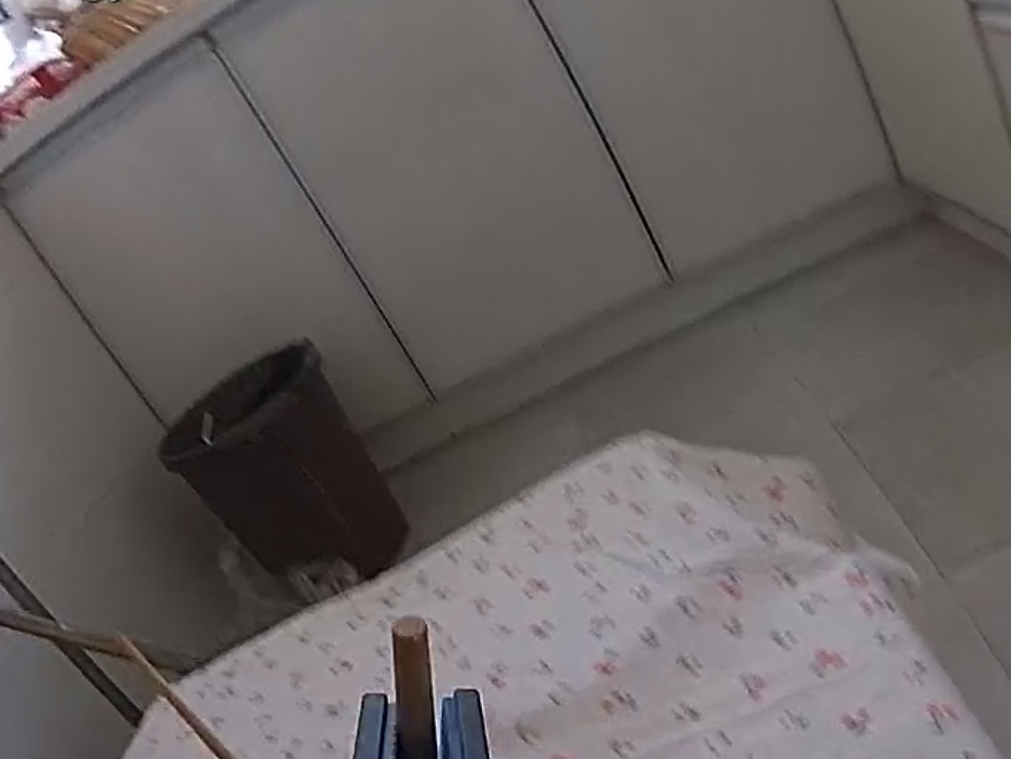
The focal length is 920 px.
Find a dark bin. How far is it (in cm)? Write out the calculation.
Pixel: (269, 448)
Endpoints: (218, 517), (362, 443)
Apparent size = sqrt((362 - 218)**2 + (517 - 443)**2) = 162 px
Real size ~ 21.6 cm
Distance = focal length * real size / apparent size = 920 * 21.6 / 162 = 122.7 cm
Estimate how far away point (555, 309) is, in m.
1.321
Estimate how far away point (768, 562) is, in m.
0.508
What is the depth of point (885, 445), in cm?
91.3
